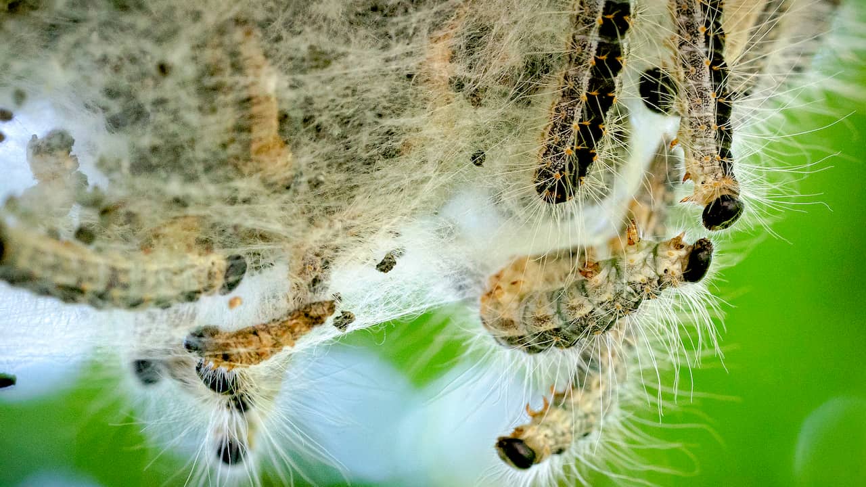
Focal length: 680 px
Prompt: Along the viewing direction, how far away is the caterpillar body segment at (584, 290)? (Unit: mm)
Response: about 49 mm

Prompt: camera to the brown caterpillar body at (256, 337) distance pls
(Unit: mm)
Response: about 48 mm

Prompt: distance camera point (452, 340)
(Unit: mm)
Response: about 62 mm

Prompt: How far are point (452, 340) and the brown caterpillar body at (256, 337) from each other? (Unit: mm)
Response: about 20 mm

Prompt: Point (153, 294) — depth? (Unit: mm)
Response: about 44 mm

